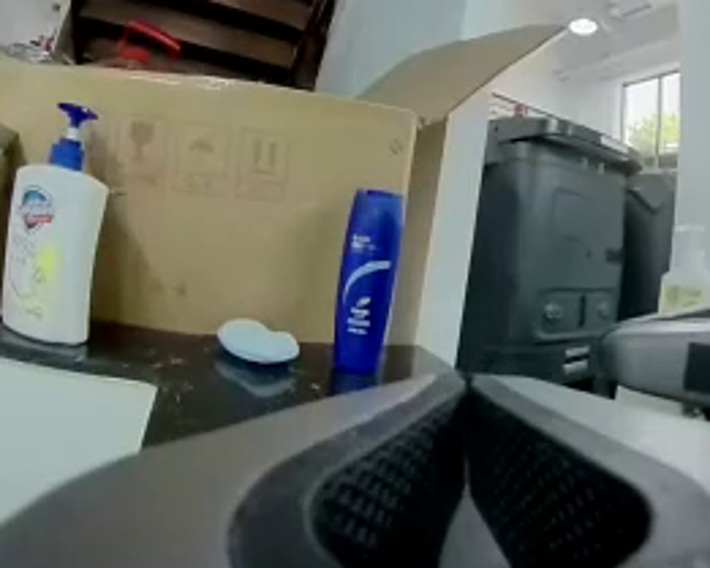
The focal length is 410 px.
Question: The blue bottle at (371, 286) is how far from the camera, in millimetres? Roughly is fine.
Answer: about 416 mm

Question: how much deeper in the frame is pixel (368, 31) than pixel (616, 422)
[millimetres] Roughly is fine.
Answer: about 1358 mm

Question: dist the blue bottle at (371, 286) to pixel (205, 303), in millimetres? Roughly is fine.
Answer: about 184 mm

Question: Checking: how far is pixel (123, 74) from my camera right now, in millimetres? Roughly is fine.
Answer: about 367 mm

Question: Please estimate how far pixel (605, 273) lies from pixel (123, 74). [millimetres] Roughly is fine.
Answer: about 1175 mm

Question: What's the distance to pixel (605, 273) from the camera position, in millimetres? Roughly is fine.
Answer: about 1041 mm

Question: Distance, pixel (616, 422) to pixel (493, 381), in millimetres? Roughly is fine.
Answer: about 36 mm

